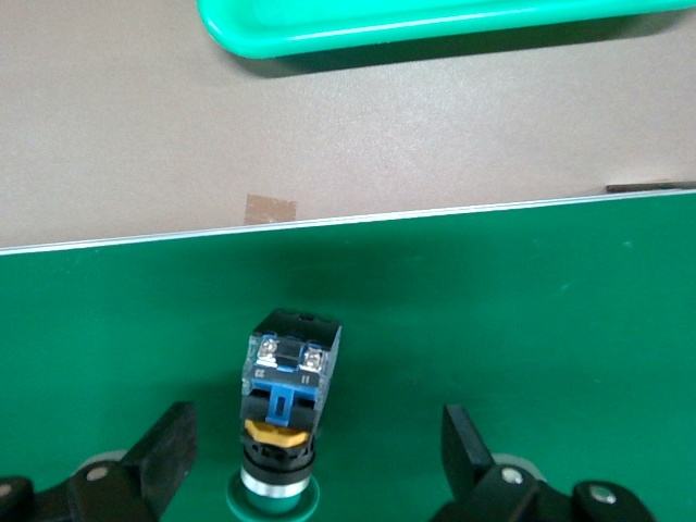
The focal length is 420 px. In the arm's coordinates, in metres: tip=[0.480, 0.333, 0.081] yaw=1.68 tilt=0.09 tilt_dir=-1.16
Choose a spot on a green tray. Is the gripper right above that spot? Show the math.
Green tray: at (252, 27)
Going straight down, the gripper lands at: (323, 416)
Gap right in the picture ≈ -0.043 m
Gap up in the picture ≈ 0.171 m
Picture right, in the arm's axes = (cos(yaw), sin(yaw)) = (cos(1.68), sin(1.68)) = (-0.109, 0.994)
Picture up, in the arm's axes = (-sin(yaw), cos(yaw)) = (-0.994, -0.109)
Move = gap right × picture right + gap up × picture up = -0.043 × (-0.109, 0.994) + 0.171 × (-0.994, -0.109) = (-0.165, -0.061) m
Target = tip + move = (0.480, 0.333) + (-0.165, -0.061) = (0.315, 0.272) m
Distance to move = √((-0.165)² + (-0.061)²) = 0.176 m
Lined up (within 0.02 m)? 0.176 ≥ 0.02, so no
